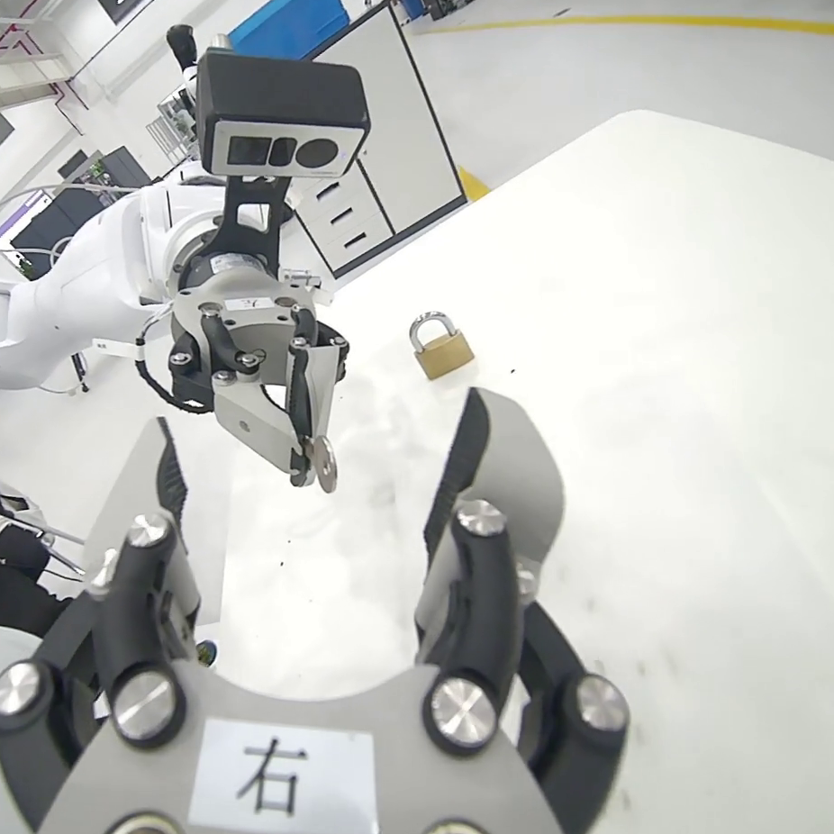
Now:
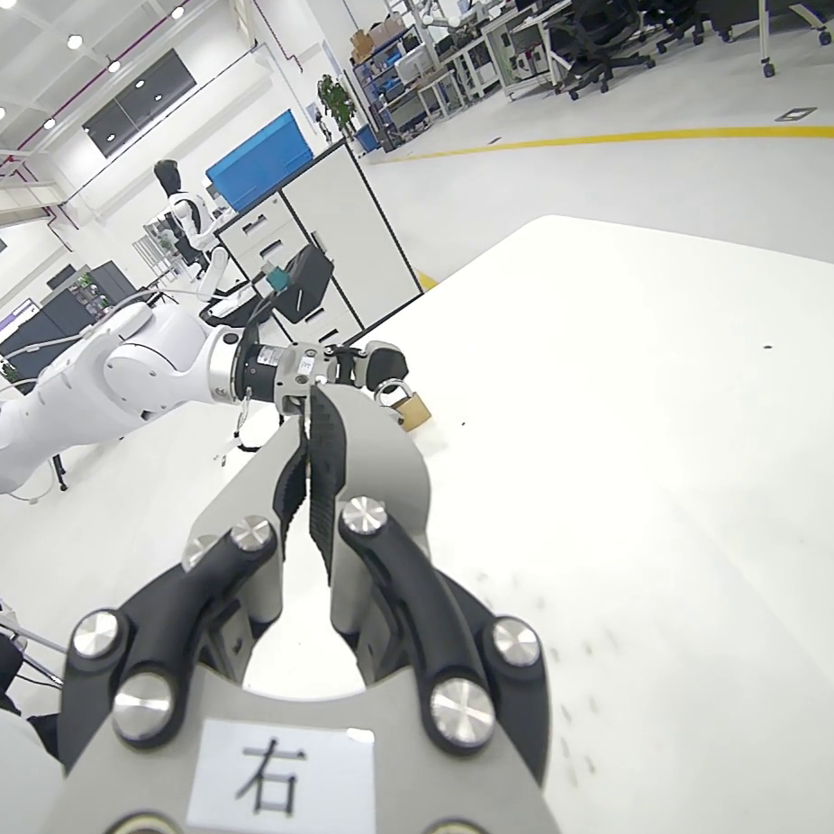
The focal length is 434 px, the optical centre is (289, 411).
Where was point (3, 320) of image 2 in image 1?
[15, 211]
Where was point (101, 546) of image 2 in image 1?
[121, 449]
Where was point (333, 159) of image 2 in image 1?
[373, 26]
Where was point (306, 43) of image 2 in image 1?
out of view
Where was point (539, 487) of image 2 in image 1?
[594, 461]
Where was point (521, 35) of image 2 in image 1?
out of view
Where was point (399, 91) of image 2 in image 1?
out of view
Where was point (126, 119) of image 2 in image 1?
out of view
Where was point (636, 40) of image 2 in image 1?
out of view
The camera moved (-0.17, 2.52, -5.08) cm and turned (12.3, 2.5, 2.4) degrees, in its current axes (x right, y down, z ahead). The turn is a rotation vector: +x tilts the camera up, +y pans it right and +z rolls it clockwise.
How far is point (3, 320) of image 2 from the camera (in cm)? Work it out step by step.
Same point in image 1: (15, 211)
Lens distortion: too large to triangulate
Estimated depth ≈ 615.0 cm
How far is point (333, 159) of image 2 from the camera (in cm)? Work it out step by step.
Same point in image 1: (373, 26)
Lens distortion: too large to triangulate
Estimated depth ≈ 221.0 cm
